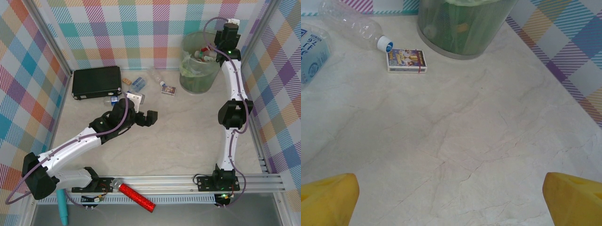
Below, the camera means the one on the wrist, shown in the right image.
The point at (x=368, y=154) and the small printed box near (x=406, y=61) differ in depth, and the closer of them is the point at (x=368, y=154).
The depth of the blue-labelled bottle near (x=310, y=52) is 31.5 centimeters.
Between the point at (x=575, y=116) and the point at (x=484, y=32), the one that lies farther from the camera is the point at (x=575, y=116).
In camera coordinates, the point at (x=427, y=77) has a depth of 43.4 centimeters.
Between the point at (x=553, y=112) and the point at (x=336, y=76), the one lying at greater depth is the point at (x=553, y=112).
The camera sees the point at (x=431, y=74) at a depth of 44.3 centimeters.
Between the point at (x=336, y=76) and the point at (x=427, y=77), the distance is 18.8 centimeters.
